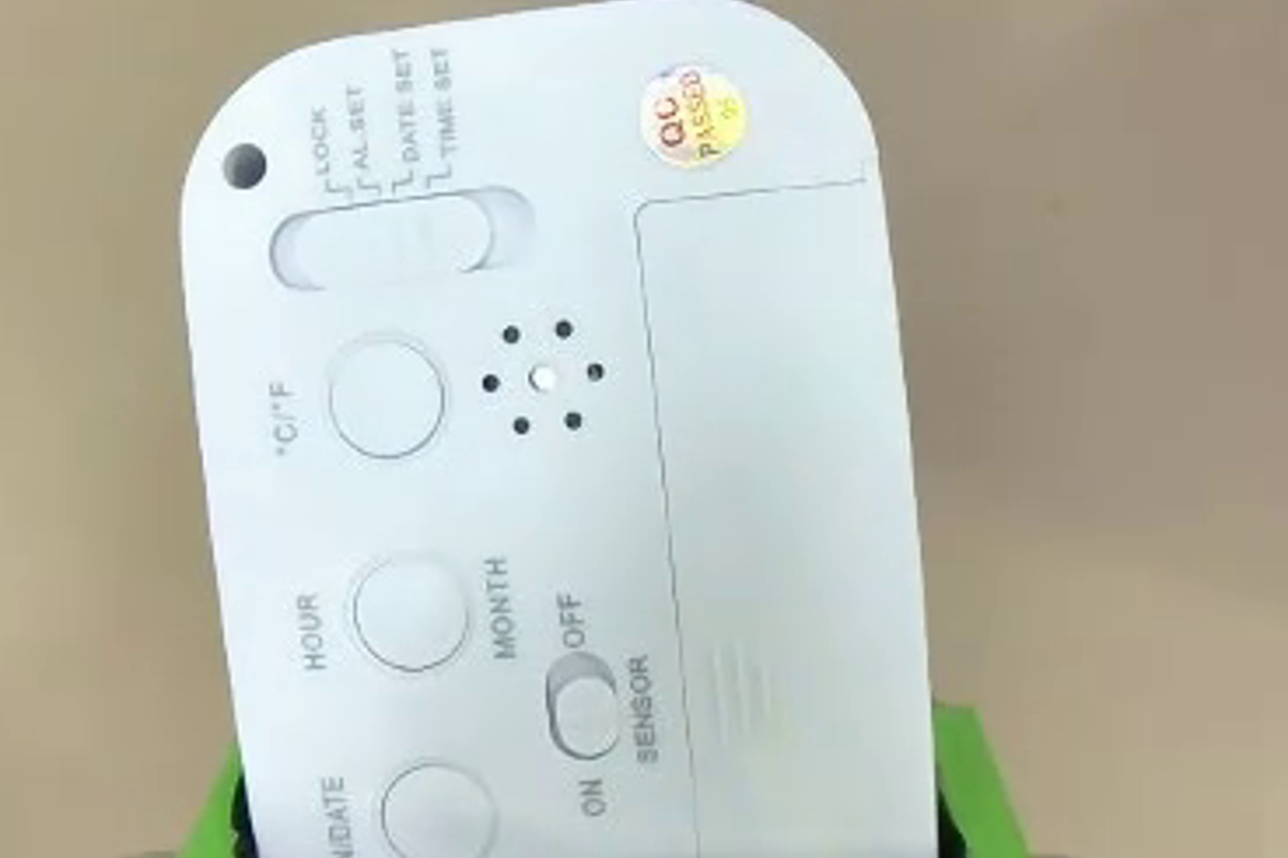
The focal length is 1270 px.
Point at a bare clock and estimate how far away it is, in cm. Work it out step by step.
Location: (551, 565)
Edges: (224, 646), (923, 571)
Apparent size = sqrt((923 - 224)^2 + (646 - 571)^2) = 703 px
True size ≈ 6.4 cm
Distance from the camera = focal length * true size / apparent size = 1270 * 6.4 / 703 = 11.6 cm
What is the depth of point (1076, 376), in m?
0.35
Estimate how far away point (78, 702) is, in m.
0.39
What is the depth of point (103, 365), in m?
0.38
